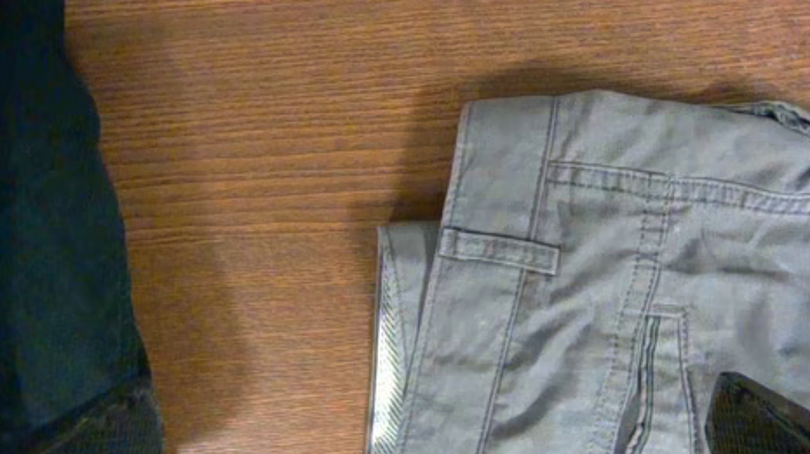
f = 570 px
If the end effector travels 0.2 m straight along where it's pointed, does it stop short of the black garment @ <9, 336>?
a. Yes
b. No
b. No
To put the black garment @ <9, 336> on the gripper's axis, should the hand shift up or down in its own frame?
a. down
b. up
a. down
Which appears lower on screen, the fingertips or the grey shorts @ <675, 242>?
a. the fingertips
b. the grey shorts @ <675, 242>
a. the fingertips
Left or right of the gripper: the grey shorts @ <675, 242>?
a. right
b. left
a. right
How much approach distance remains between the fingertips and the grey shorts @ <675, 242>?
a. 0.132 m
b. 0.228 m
a. 0.132 m
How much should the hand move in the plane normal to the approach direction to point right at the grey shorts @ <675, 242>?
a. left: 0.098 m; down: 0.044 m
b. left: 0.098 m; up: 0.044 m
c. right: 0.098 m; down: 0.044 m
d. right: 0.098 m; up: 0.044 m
c. right: 0.098 m; down: 0.044 m
